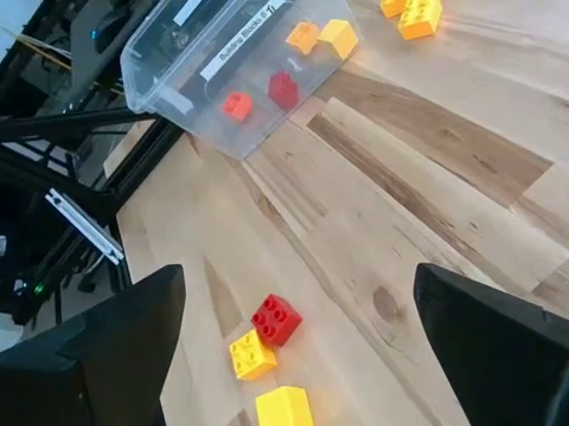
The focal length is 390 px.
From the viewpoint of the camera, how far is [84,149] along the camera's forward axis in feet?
10.92

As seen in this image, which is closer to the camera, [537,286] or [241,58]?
[537,286]

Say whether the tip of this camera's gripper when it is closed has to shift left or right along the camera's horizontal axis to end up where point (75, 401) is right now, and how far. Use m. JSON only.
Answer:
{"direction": "left", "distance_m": 0.037}

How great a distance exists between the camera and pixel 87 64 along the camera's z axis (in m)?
0.92

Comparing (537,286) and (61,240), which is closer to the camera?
(537,286)

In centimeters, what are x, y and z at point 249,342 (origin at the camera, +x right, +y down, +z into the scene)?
(-3.1, 11.4, 33.8)

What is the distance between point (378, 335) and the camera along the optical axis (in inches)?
11.53

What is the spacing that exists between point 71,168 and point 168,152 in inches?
120.31

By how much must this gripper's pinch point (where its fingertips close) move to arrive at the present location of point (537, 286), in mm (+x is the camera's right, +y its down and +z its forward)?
(153, 28, 137)

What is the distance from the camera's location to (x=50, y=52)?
7.554 ft

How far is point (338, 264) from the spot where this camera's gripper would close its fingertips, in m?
0.24

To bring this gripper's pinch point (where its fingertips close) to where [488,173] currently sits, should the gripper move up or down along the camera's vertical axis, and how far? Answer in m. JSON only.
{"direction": "up", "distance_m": 0.048}

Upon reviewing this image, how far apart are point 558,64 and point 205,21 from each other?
40.5cm

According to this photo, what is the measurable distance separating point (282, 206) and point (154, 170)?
30.8 cm

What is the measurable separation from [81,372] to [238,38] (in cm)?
37.1

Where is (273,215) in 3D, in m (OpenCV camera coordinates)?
(-0.013, 0.003, 0.415)

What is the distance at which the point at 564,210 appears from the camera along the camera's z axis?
0.839 ft

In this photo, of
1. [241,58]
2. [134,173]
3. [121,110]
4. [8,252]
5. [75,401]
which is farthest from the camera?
[8,252]

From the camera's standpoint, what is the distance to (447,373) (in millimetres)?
93

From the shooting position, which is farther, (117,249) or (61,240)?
(61,240)

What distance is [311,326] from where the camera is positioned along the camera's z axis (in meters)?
0.33

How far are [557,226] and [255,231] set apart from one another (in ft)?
0.88

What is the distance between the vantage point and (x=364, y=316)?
0.31 metres

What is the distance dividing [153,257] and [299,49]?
32.7cm

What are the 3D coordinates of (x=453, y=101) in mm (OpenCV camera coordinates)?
(146, -97, 340)

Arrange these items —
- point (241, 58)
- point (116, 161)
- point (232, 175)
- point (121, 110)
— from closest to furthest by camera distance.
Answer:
1. point (241, 58)
2. point (232, 175)
3. point (121, 110)
4. point (116, 161)

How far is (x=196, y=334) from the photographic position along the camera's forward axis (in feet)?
1.35
